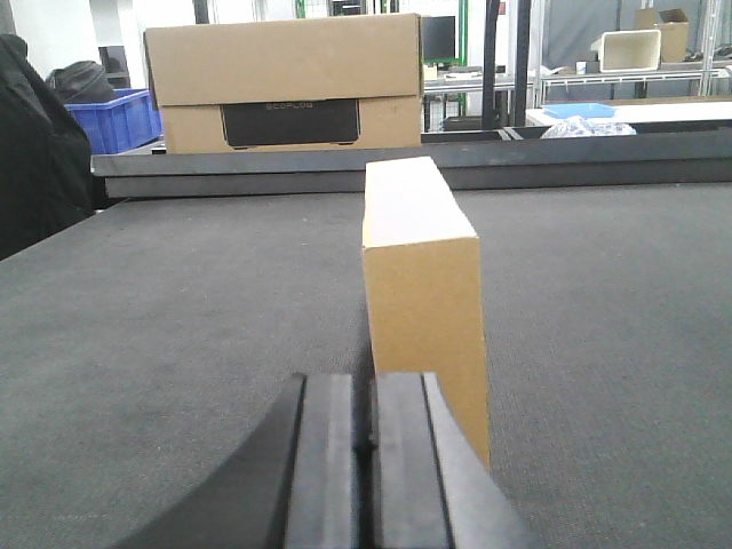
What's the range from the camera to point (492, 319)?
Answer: Approx. 51.7 centimeters.
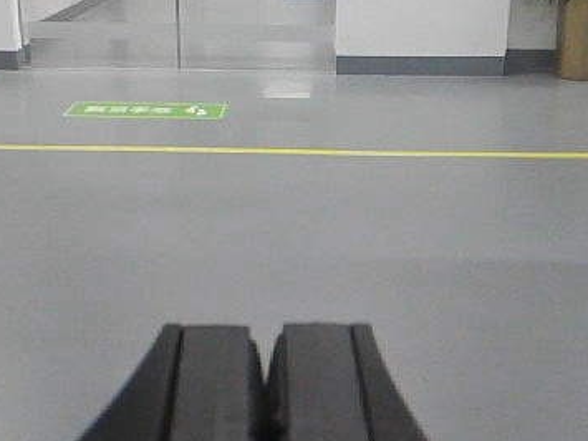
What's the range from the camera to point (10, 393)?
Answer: Approx. 177.2 centimeters.
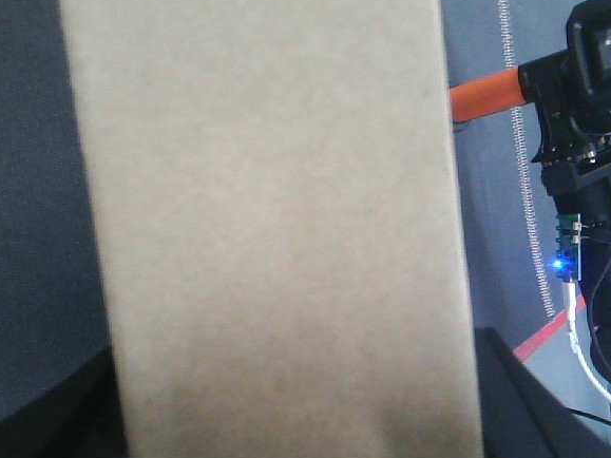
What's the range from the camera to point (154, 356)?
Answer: Approx. 7.9 centimeters.
